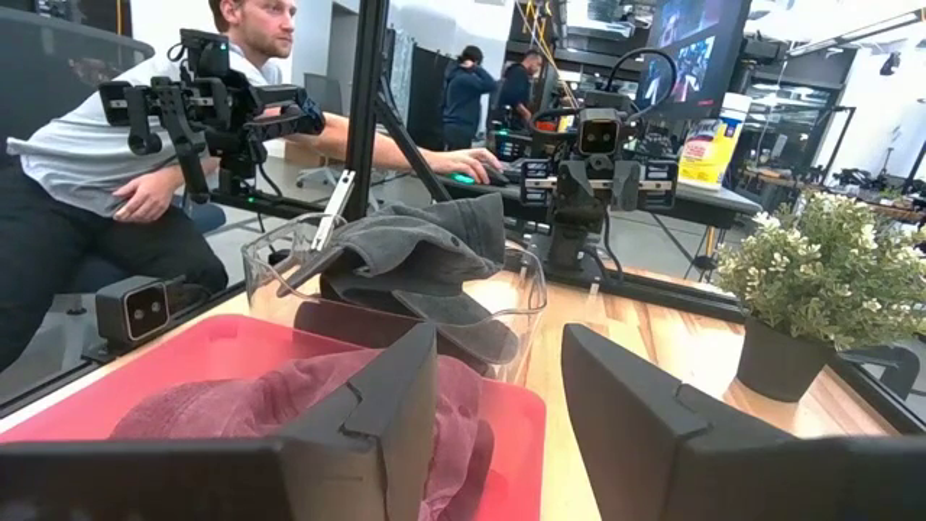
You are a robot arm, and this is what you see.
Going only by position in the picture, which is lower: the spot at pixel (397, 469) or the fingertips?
The spot at pixel (397, 469).
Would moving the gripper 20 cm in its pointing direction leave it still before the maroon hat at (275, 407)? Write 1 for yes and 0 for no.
0
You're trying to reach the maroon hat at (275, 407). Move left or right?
Left.
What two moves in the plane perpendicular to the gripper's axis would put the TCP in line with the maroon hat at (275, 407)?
Left 11.8 cm, down 12.1 cm.
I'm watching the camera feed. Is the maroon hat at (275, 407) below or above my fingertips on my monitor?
Below.
